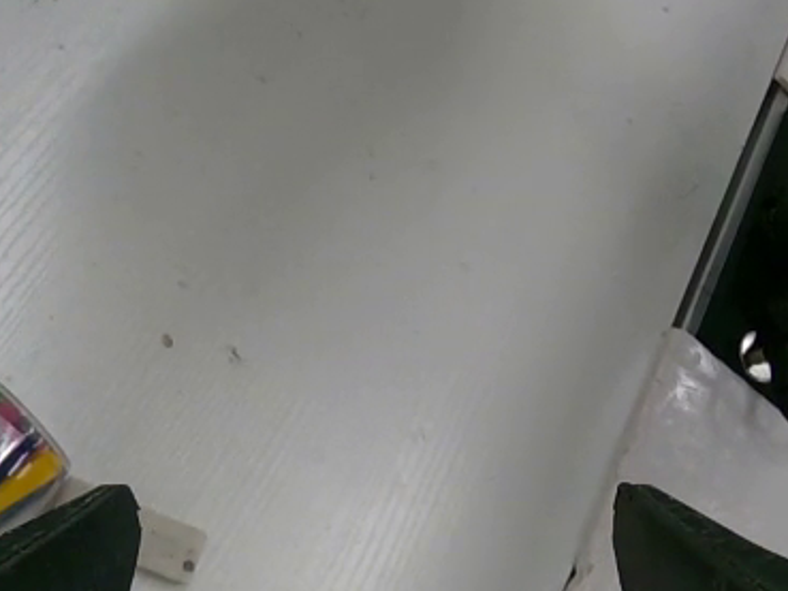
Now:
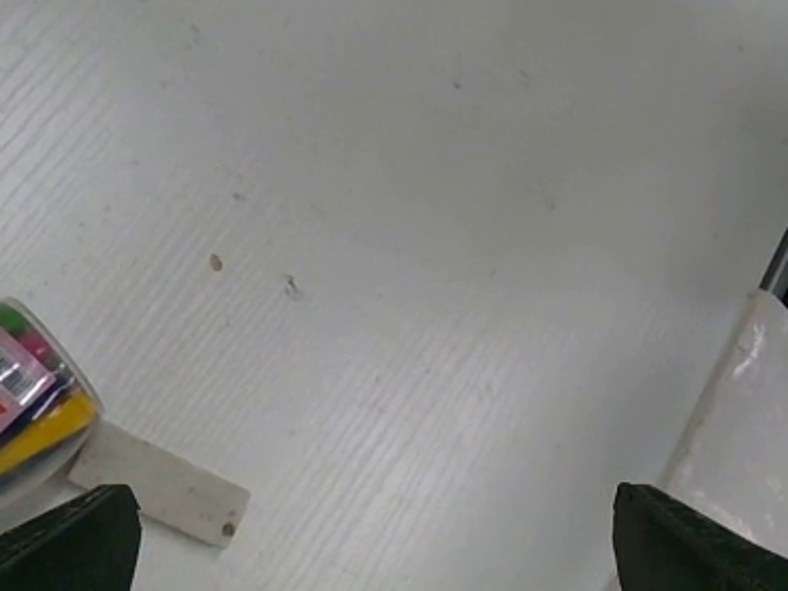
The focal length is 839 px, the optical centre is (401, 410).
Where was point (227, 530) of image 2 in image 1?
[187, 566]
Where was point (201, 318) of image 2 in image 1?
[157, 388]
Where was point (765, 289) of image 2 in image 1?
[678, 327]
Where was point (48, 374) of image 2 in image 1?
[20, 436]
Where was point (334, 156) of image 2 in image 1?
[265, 245]
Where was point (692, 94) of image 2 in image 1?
[588, 165]
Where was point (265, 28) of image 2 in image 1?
[199, 146]
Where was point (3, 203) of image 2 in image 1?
out of view
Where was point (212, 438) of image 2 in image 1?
[172, 489]
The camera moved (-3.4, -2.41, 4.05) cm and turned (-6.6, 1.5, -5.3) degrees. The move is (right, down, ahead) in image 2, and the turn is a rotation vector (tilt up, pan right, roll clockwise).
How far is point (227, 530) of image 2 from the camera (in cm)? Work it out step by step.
Match in image 1: (187, 566)
Lens distortion: small
Corrected for the turn = (187, 566) rotated by (6.6, -1.5, 5.3) degrees = (157, 447)
Disparity in y = 447 - 530 = -83 px
Pixels from centre = 447 - 410 = 37 px
Depth = (focal length * move down - pixels from centre * move ahead) / disparity = (839 * (-2.41) - 37 * 4.05) / (-83) = (-2021.99 - 149.85) / (-83) = -2171.84 / (-83) = 26.2 cm
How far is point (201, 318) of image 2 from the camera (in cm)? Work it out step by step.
Match in image 1: (157, 388)
Lens distortion: small
Corrected for the turn = (157, 388) rotated by (6.6, -1.5, 5.3) degrees = (138, 266)
Disparity in x = 138 - 201 = -63 px
Pixels from centre = 138 - 401 = -263 px
Depth = (focal length * move right - pixels from centre * move ahead) / disparity = (839 * (-3.4) - (-263) * 4.05) / (-63) = (-2852.6 - (-1065.15)) / (-63) = -1787.45 / (-63) = 28.4 cm
